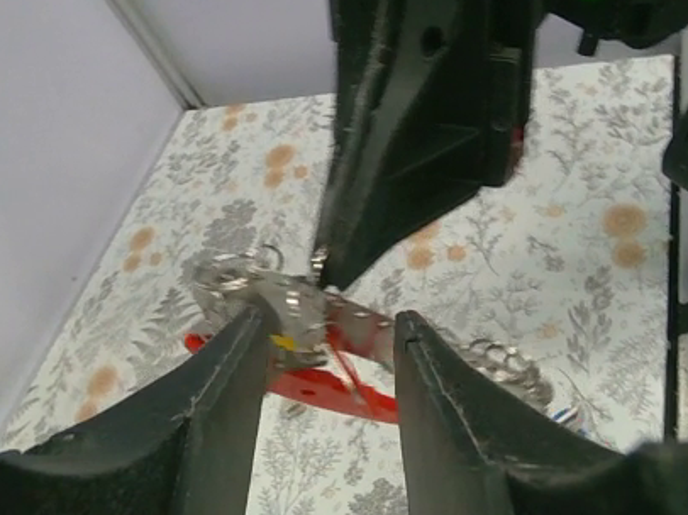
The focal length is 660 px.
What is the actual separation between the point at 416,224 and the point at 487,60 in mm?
60

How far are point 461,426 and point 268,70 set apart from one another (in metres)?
0.973

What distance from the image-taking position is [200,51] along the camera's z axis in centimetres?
100.6

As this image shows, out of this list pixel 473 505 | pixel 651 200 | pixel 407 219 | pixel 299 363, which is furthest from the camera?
pixel 651 200

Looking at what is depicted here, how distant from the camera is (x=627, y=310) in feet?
1.885

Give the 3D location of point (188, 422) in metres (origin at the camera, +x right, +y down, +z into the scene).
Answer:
(-0.020, 0.021, 0.084)

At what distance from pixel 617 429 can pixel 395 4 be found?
42.9 centimetres

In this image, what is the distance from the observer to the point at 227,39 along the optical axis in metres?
0.971

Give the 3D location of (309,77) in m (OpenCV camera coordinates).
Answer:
(-0.052, -0.269, 0.974)

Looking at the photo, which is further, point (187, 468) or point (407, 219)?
point (407, 219)

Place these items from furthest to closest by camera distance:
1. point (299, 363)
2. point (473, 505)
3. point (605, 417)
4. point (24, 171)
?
point (24, 171), point (605, 417), point (299, 363), point (473, 505)

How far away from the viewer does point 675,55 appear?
0.731 meters

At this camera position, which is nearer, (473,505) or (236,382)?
(473,505)

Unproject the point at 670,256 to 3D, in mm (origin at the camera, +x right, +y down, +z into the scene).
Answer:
(292, -1, 590)

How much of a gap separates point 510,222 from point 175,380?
61.3cm

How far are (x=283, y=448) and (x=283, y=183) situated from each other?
0.358m

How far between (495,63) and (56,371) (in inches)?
29.10

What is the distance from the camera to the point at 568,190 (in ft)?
2.211

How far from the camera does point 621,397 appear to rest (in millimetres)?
533

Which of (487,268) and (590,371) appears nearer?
(590,371)

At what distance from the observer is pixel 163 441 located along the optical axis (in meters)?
0.074

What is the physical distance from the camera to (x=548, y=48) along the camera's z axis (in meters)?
0.807

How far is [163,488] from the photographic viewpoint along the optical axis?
2.56 inches
